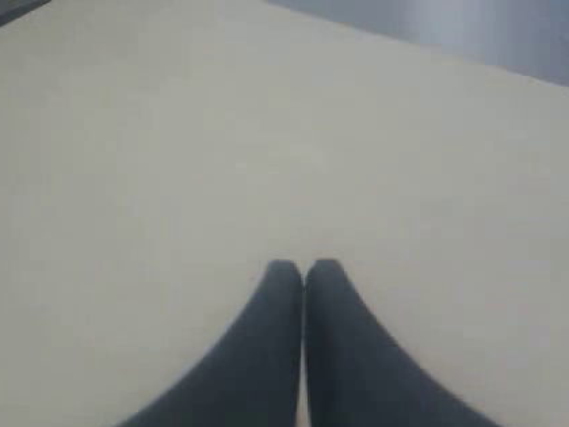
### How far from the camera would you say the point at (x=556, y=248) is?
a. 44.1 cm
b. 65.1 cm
a.

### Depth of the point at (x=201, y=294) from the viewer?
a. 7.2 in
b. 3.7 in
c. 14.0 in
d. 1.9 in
c.

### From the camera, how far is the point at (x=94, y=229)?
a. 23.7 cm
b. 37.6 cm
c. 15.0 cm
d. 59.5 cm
b.

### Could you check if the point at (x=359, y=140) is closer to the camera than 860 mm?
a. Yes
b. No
a.

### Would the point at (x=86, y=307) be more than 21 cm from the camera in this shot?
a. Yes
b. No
a.

